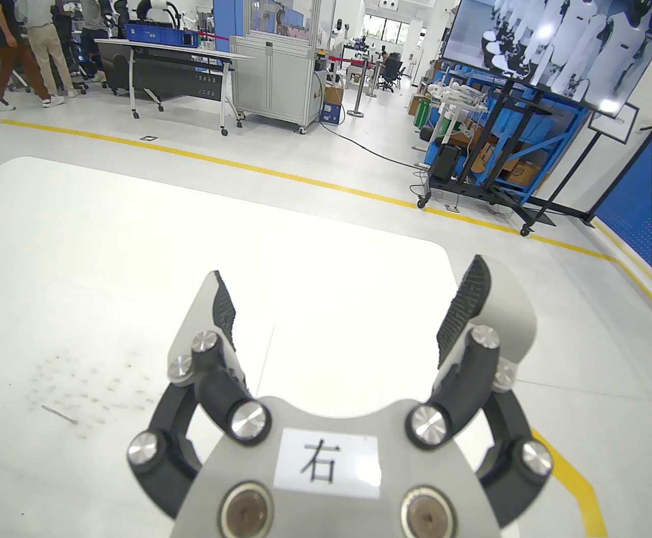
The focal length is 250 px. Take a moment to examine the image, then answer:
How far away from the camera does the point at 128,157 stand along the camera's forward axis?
6.371ft

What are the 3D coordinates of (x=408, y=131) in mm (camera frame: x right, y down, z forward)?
(1377, -2043, 4097)

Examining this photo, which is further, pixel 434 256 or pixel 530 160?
pixel 530 160

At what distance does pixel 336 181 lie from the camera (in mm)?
2182

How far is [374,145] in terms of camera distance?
10.307 ft

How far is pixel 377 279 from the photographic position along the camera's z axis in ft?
1.344

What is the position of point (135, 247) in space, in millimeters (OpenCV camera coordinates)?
(-306, -6, 371)

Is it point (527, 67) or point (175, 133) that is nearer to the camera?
point (527, 67)

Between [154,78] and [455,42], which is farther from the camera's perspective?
[154,78]

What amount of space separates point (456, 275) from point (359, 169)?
1471mm

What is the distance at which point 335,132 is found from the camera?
3321 mm

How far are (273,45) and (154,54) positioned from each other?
130.9 centimetres

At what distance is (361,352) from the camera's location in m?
0.310

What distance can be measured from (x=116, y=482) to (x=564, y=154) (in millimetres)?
3428

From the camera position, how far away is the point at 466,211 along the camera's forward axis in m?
2.136

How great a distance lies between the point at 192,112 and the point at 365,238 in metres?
3.517

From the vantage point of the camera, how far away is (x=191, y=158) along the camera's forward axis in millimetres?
2082
